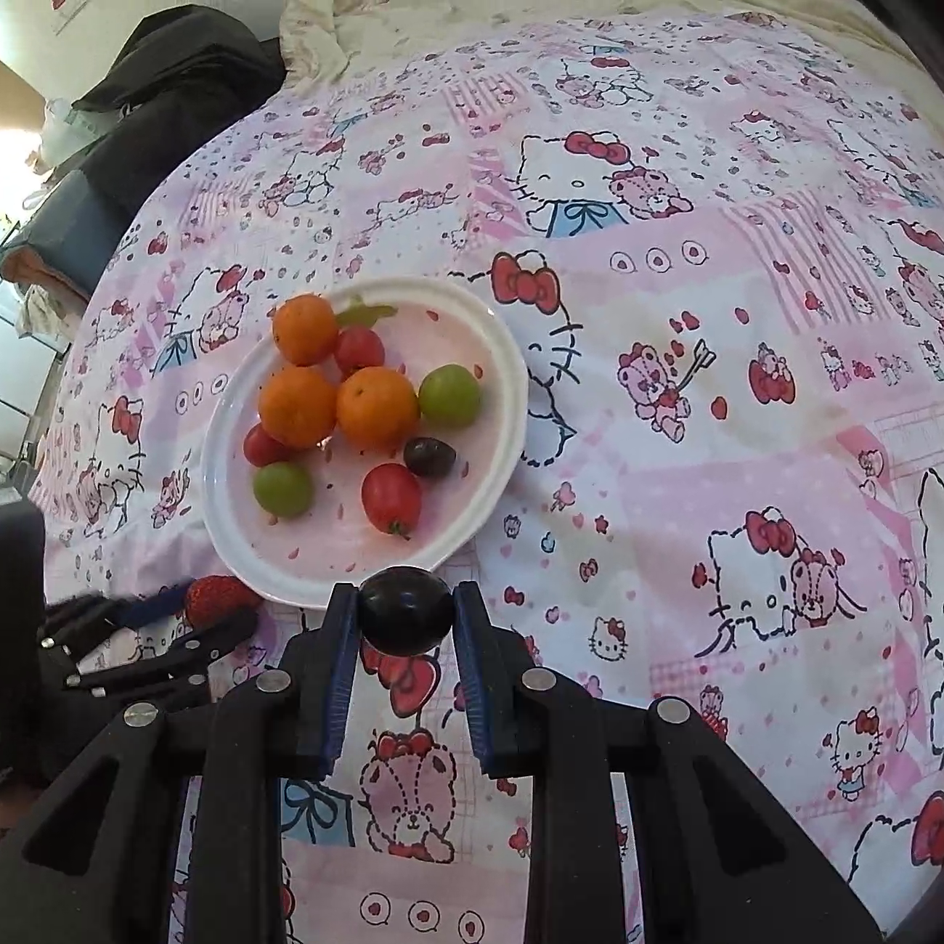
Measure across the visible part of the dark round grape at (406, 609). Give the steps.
Real span: about 2.5 cm
Edge pixels: (406, 566), (406, 656)
Span in pixels = 656 - 566 = 90 px
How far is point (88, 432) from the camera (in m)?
0.346
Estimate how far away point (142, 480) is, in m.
0.314
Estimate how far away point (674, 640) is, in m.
0.140
